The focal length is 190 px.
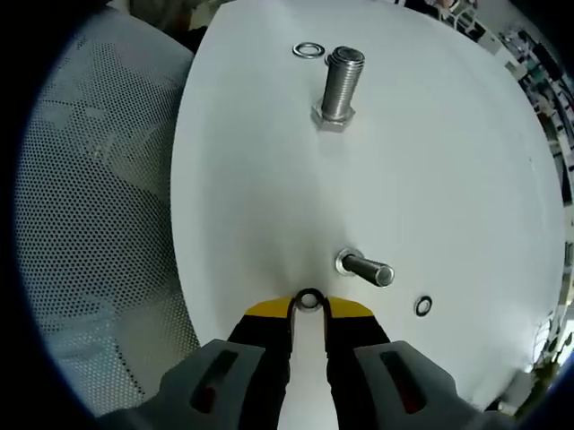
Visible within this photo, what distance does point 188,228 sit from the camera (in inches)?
5.17

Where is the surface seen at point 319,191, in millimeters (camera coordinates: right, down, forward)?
(14, -17, 135)

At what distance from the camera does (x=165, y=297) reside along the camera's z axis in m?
0.130

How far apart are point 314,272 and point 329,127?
0.112 meters

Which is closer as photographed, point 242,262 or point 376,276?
point 376,276

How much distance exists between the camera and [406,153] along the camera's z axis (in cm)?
14.1

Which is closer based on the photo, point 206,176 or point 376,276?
point 376,276

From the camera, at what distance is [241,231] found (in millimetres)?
131

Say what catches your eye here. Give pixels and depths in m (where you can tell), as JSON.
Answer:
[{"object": "mesh chair", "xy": [90, 224]}, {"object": "small threaded stud", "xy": [368, 268], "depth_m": 0.079}, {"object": "small dark washer", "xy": [308, 299], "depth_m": 0.125}, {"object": "spare washer", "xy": [309, 48]}, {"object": "large threaded stud", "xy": [340, 82], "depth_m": 0.094}, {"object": "white table", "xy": [242, 178], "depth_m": 0.136}]

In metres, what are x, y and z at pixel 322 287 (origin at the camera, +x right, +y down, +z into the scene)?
(0.016, 0.051, 0.127)

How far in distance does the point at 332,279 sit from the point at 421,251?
78mm

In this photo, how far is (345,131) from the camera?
0.467 feet

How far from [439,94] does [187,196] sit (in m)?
0.303

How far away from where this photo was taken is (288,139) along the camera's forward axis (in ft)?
0.461

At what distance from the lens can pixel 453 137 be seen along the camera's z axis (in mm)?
145

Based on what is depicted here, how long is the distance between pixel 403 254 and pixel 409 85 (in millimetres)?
187

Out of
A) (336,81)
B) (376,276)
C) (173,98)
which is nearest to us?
(376,276)

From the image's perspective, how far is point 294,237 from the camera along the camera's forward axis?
13.1 centimetres
